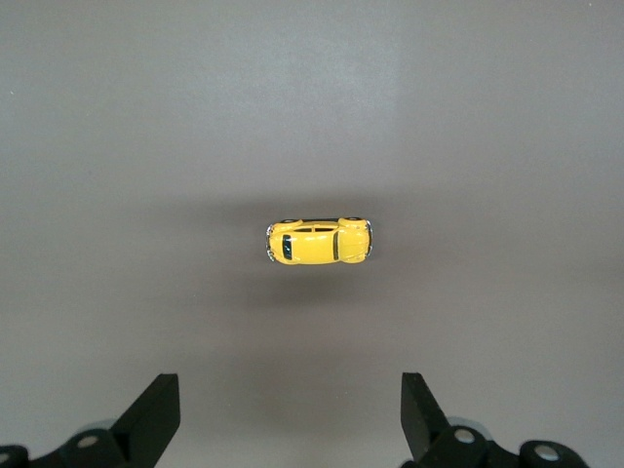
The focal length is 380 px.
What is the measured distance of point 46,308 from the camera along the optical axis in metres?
0.43

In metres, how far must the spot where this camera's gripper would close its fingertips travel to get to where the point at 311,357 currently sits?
0.30

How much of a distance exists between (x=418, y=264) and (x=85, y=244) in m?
0.37

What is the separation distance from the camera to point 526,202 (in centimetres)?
41.0

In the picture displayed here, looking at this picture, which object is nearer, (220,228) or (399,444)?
(220,228)

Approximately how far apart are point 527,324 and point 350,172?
11.06 inches

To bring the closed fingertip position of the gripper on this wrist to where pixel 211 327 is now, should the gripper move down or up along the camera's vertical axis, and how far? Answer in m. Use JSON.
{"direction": "down", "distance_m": 0.041}

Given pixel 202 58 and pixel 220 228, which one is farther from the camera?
pixel 220 228

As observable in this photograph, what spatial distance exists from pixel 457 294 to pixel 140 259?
0.36m

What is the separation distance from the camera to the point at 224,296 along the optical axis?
429 millimetres

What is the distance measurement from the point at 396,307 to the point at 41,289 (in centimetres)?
40.2

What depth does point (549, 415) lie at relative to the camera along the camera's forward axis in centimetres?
48.1

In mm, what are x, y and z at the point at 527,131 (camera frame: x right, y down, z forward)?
(222, -112, 391)

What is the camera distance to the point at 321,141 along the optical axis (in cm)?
38.9

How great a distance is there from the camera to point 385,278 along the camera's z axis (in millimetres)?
428

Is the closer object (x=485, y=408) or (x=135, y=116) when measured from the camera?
(x=135, y=116)

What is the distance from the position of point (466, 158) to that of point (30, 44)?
1.458ft

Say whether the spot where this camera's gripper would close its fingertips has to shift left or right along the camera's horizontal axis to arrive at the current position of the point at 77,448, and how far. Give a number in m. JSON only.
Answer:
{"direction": "left", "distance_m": 0.054}

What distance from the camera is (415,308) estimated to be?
0.44 metres

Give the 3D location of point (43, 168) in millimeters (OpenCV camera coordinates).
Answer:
(-281, -73, 387)

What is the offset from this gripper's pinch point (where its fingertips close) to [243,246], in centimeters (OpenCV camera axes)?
(-6.8, -5.4, 25.0)

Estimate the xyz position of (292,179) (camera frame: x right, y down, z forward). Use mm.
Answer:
(-23, -61, 398)

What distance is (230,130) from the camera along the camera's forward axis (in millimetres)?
384

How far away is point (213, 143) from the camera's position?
1.268 ft

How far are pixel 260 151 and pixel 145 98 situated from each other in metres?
0.12

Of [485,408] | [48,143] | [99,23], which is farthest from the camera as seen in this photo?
[485,408]

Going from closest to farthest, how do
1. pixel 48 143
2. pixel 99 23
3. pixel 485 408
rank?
1. pixel 99 23
2. pixel 48 143
3. pixel 485 408
